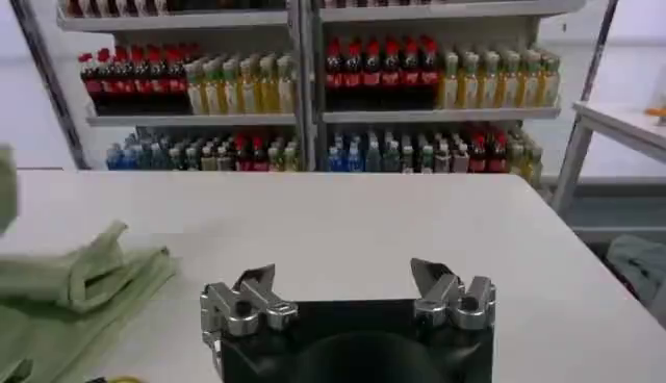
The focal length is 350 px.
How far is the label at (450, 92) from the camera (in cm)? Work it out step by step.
Actual size ≈ 10.6 cm
Edges: (450, 79), (450, 108)
Apparent size = 108 - 79 = 29 px
Depth = focal length * actual size / apparent size = 350 * 10.6 / 29 = 127.9 cm
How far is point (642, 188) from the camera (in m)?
2.08
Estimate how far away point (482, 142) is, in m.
1.37
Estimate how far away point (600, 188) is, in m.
2.10
